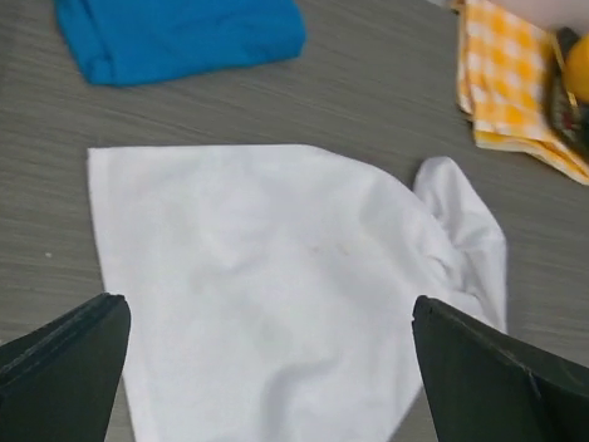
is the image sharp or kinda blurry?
soft and a bit blurry
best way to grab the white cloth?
pinch an edge or corner
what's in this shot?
A rumpled white cloth lies on a grey-brown surface between two dark gripper fingers, with a folded blue cloth at the top left and a yellow-and-white checked cloth at the top right.
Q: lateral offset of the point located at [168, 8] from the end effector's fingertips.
left: 94 millimetres
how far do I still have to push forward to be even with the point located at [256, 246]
216 millimetres
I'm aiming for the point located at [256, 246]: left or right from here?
left
